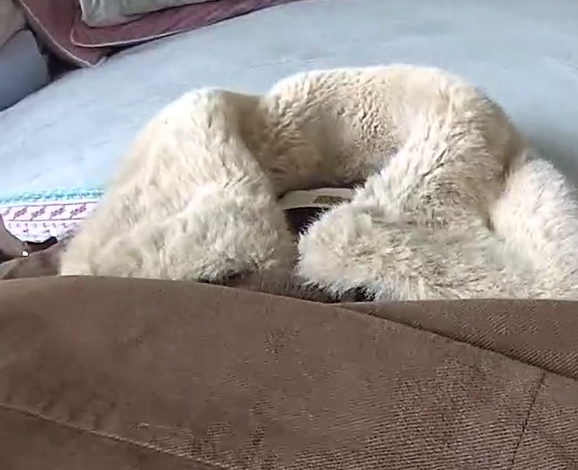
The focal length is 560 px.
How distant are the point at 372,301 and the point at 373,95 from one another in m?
0.17

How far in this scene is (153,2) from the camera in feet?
3.46

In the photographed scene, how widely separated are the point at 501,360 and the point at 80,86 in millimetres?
897

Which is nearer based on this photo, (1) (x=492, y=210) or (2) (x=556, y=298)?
(2) (x=556, y=298)

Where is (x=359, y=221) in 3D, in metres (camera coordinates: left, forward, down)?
(-0.026, 0.209, -0.005)

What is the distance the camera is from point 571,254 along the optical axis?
19.1 cm

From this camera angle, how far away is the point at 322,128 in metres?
0.32

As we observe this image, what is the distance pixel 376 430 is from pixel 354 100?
224 millimetres

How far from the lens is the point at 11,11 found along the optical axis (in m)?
0.95

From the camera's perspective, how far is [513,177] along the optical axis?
0.796 feet

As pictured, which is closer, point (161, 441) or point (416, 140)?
point (161, 441)

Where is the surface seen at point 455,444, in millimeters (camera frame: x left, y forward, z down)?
(-41, 127, 51)

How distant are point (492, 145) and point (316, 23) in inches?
27.44

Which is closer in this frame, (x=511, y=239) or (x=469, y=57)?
(x=511, y=239)

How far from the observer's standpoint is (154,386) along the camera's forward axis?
164mm

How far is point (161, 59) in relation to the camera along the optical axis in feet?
2.91

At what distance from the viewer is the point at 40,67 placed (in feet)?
3.37

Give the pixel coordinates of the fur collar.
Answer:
[342,183]
